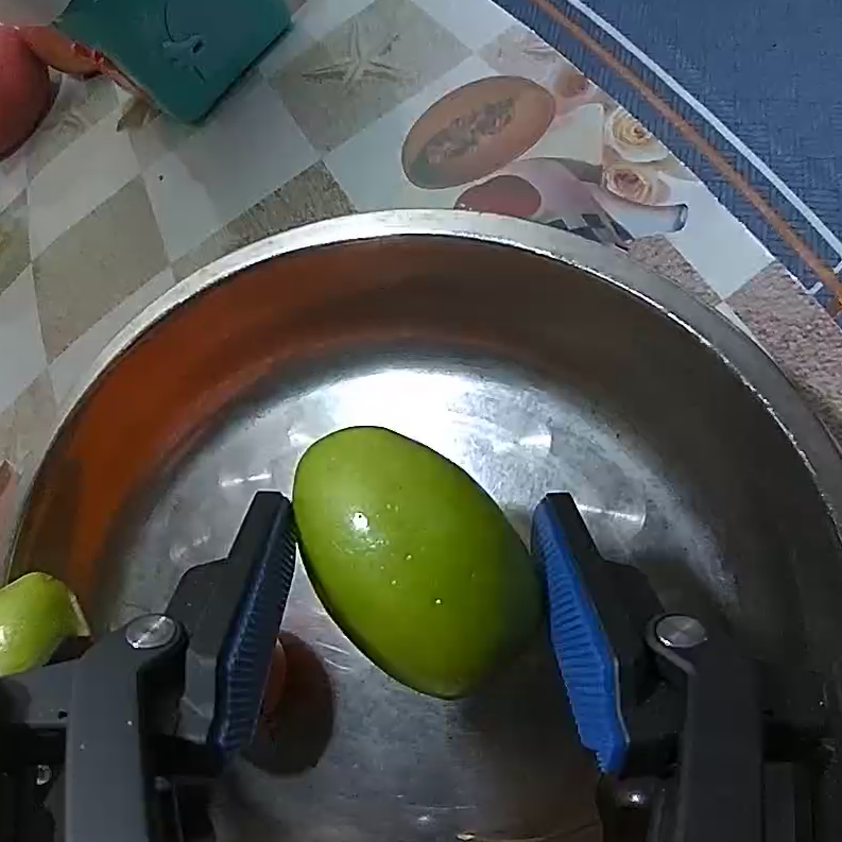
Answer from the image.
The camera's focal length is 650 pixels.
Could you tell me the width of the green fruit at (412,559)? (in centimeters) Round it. 3 cm
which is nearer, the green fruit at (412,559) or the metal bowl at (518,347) the green fruit
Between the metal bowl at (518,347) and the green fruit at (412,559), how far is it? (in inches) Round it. 3 in
